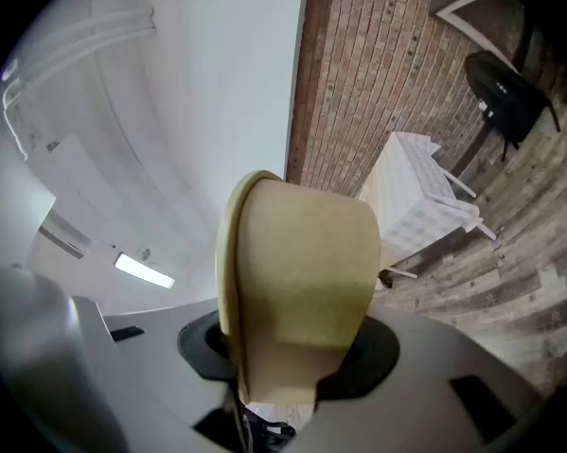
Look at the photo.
which of pixel (181, 252) and pixel (397, 247) does the camera see from farther away Pixel (181, 252)
The container at (301, 285) or pixel (210, 185), farther from camera? Pixel (210, 185)
Please report the distance between the lens and pixel (386, 182). Use cm. 63 cm
Is pixel (198, 240) less than 700 cm out from the lens? Write 1 for yes and 0 for no. 1
What's the depth to pixel (280, 170)? Use cm. 128 cm
Guess how far pixel (197, 262) is from the lens. Use cm. 301 cm
The container at (301, 285) and pixel (397, 247): distance? Use cm. 74 cm
